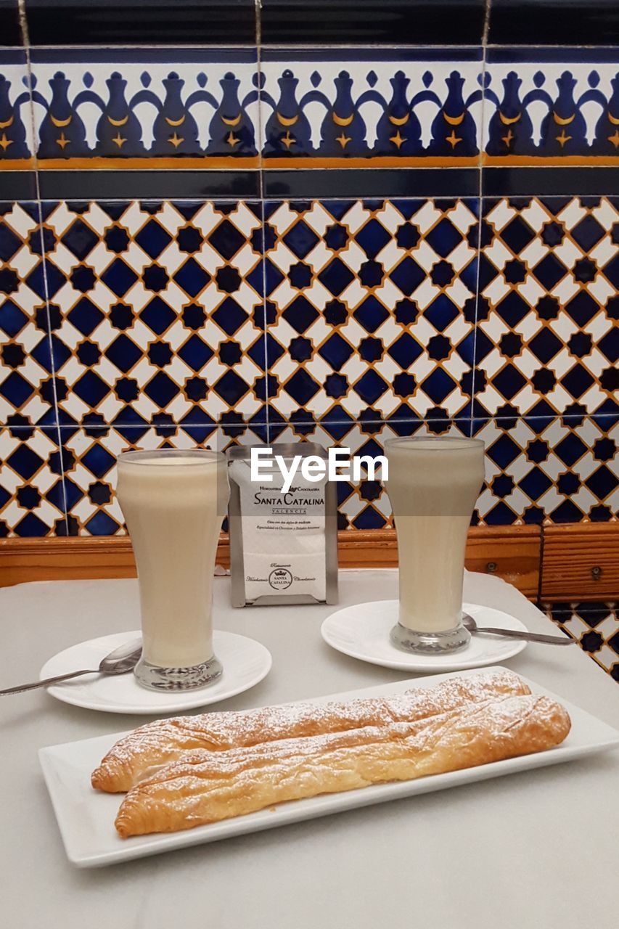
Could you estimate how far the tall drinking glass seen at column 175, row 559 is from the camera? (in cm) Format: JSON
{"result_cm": 79.5}

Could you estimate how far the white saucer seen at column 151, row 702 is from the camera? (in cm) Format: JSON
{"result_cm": 73.8}

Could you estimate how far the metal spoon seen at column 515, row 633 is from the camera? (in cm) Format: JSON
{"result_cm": 83.3}

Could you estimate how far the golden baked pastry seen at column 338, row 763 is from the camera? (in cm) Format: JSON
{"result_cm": 63.7}

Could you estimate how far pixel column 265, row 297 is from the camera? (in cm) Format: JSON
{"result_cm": 106.9}

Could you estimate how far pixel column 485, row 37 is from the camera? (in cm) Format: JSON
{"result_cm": 104.3}

